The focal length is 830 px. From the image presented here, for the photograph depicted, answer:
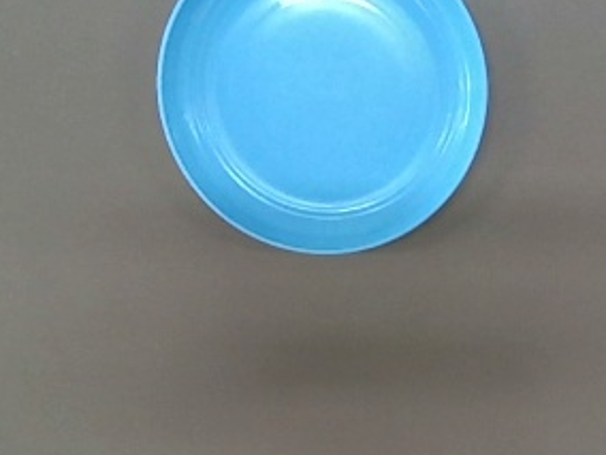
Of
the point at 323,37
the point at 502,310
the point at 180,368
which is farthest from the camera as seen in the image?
the point at 180,368

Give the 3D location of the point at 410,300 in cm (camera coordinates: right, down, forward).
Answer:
(7.3, 4.9, 54.7)

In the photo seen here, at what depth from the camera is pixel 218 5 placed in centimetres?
50.5

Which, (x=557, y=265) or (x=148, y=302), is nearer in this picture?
(x=557, y=265)

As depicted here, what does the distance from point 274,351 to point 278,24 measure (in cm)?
21.5

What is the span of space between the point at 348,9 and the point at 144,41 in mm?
129

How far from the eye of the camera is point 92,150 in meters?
0.548

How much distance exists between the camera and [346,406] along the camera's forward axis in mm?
571

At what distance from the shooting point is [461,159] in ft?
1.634

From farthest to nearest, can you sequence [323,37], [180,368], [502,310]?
[180,368] > [502,310] > [323,37]

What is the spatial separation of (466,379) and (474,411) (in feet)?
0.081

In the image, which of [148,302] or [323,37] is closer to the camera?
[323,37]

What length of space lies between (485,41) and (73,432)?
0.390m

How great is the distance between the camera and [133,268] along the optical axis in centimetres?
56.5

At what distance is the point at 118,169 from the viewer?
0.550m

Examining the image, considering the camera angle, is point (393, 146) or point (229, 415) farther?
point (229, 415)

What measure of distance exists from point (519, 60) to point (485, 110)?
4.3cm

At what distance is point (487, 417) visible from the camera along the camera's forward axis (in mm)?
560

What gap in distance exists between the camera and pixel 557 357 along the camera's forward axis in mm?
544

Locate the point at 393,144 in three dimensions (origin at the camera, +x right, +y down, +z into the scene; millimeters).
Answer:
(57, -52, 516)

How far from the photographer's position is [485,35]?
500 mm

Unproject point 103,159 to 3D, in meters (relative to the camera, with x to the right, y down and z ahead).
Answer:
(-0.127, -0.043, 0.549)

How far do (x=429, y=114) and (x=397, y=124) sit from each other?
0.021 meters
